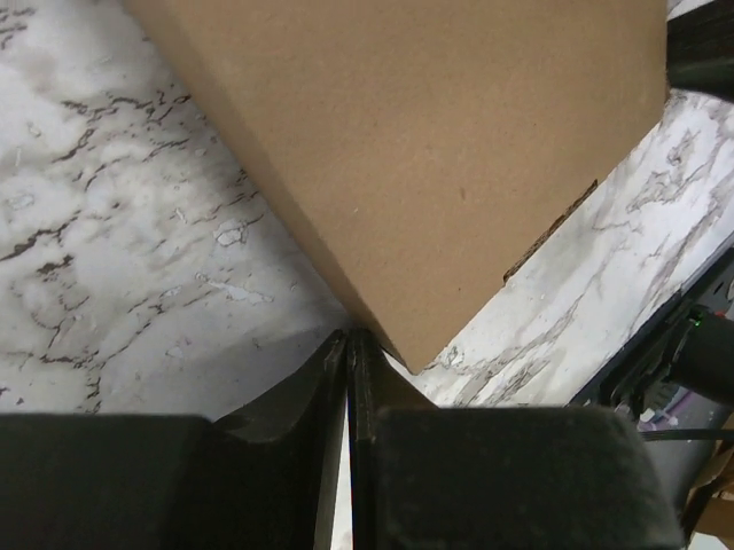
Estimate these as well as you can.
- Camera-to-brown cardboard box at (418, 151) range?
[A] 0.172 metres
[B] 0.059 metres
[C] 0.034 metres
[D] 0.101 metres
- D
